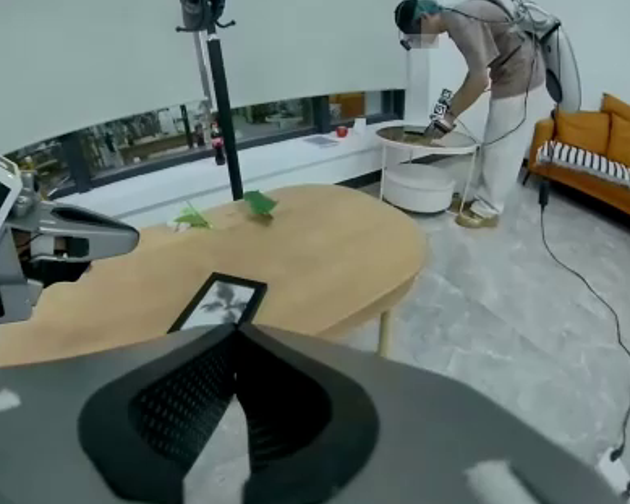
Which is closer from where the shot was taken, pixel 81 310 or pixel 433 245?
pixel 81 310

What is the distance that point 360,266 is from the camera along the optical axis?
1.647ft

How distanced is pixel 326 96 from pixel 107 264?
5.439 feet

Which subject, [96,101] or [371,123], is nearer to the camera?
[96,101]

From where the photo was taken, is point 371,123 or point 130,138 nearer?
point 130,138

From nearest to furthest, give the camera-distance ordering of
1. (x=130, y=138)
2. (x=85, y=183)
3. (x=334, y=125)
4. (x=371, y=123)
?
(x=85, y=183)
(x=130, y=138)
(x=334, y=125)
(x=371, y=123)

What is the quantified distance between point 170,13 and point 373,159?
161.8cm

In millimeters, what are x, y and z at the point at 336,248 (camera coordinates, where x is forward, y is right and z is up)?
(545, 46, 7)

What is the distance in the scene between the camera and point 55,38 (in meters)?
0.42

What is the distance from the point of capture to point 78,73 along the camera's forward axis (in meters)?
0.60

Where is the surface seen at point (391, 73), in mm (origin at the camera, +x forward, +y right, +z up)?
(1669, 692, 1362)

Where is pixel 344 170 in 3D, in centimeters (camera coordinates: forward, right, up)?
(165.9, 21.6, 54.9)

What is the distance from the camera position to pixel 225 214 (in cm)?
65.6

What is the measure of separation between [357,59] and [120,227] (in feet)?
6.20

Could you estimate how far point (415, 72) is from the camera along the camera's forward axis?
1.70 metres

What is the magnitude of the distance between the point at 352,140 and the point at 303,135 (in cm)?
35.1

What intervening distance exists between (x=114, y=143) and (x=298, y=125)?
1307 millimetres

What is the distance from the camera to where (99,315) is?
35.4 cm

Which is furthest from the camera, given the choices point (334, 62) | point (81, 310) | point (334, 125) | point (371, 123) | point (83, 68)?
point (371, 123)

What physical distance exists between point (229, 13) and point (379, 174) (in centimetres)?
152.7

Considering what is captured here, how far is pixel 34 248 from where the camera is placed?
0.12 m

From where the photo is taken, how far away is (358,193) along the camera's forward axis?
0.74 m

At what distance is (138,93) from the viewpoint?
2.758 feet
